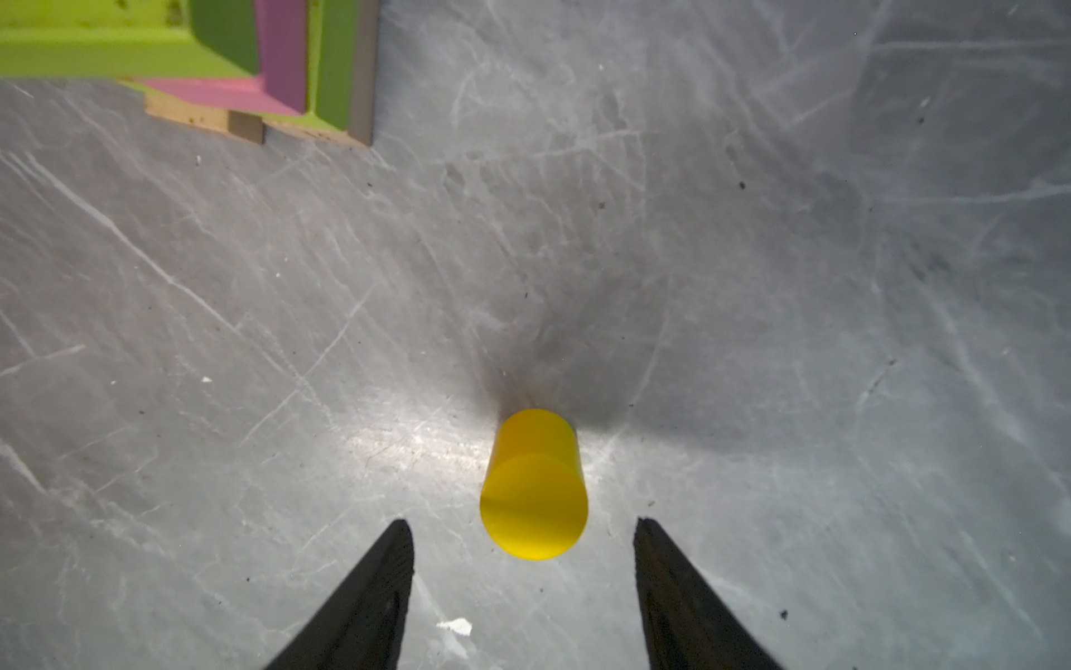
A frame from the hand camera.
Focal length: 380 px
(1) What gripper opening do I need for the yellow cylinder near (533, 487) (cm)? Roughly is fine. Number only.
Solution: 3
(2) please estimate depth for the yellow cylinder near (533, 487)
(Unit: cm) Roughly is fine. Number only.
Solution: 10
